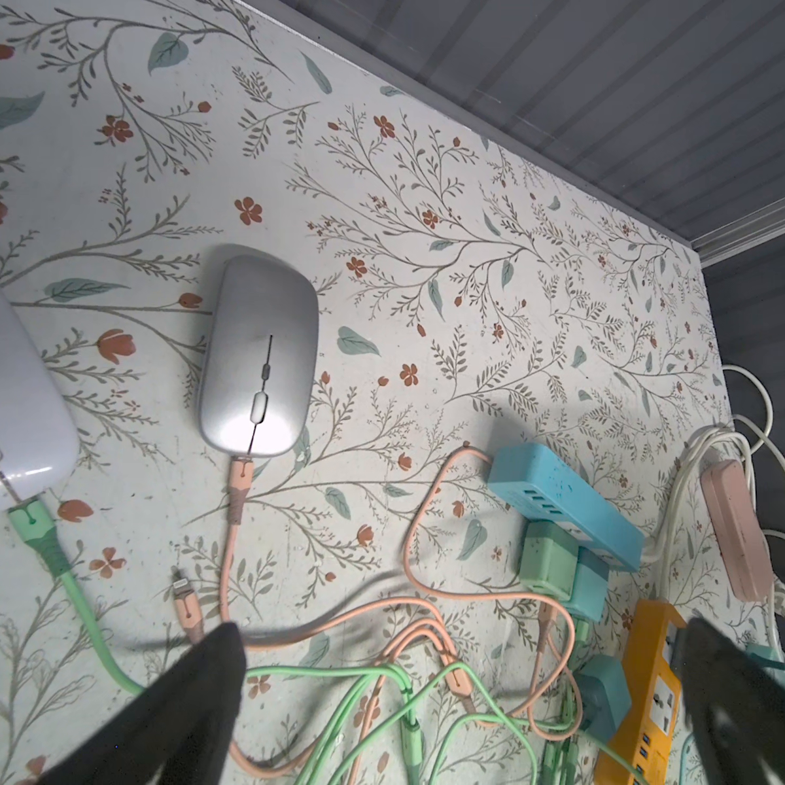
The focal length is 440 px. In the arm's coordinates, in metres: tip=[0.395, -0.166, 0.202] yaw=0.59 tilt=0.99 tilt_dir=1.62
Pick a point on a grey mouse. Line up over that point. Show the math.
Grey mouse: at (265, 333)
Spot straight below the gripper: (241, 589)
Gap right in the picture ≈ -0.014 m (as if seen from straight overhead; perspective puts the point's pixel right of the landing spot)
Gap up in the picture ≈ 0.123 m
Picture right, in the arm's axes = (cos(yaw), sin(yaw)) = (cos(0.59), sin(0.59)) = (0.831, 0.556)
Picture up, in the arm's axes = (-sin(yaw), cos(yaw)) = (-0.556, 0.831)
Move = gap right · picture right + gap up · picture up = -0.014 · (0.831, 0.556) + 0.123 · (-0.556, 0.831) = (-0.080, 0.094) m
Goal = tip + move = (0.395, -0.166) + (-0.080, 0.094) = (0.315, -0.072) m
Length of the move = √((-0.080)² + 0.094²) = 0.123 m
Lined up before the move (within 0.02 m)? 0.123 ≥ 0.02, so no
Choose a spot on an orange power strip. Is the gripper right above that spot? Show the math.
Orange power strip: at (640, 742)
Spot straight below the gripper: (241, 589)
Gap right in the picture ≈ 0.313 m
Gap up in the picture ≈ -0.120 m
Picture right, in the arm's axes = (cos(yaw), sin(yaw)) = (cos(0.59), sin(0.59)) = (0.831, 0.556)
Picture up, in the arm's axes = (-sin(yaw), cos(yaw)) = (-0.556, 0.831)
Move = gap right · picture right + gap up · picture up = 0.313 · (0.831, 0.556) + (-0.120) · (-0.556, 0.831) = (0.327, 0.074) m
Goal = tip + move = (0.395, -0.166) + (0.327, 0.074) = (0.722, -0.092) m
Length of the move = √(0.327² + 0.074²) = 0.335 m
Lined up (within 0.02 m)? 0.335 ≥ 0.02, so no
